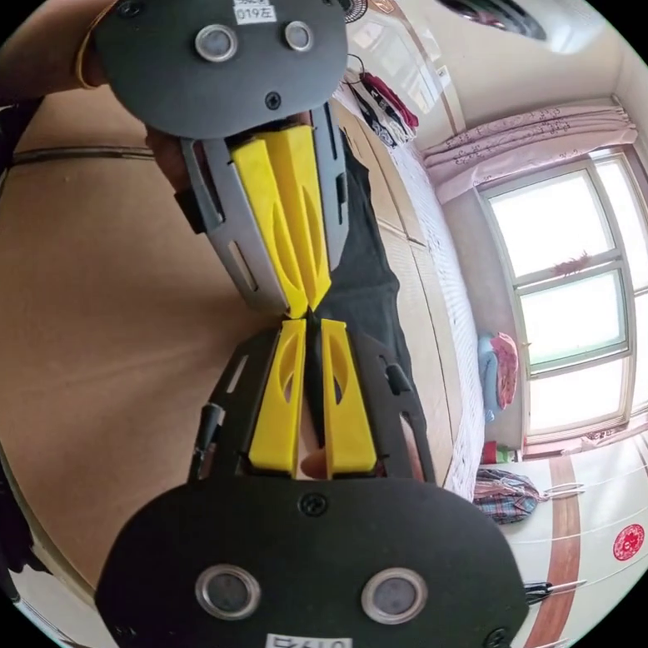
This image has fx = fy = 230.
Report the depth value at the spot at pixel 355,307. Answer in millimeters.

333 mm

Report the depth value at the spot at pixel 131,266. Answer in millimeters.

139 mm

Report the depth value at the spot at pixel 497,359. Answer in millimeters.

1968 mm

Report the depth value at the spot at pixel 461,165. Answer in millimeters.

2098 mm

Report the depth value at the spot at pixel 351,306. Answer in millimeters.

325 mm

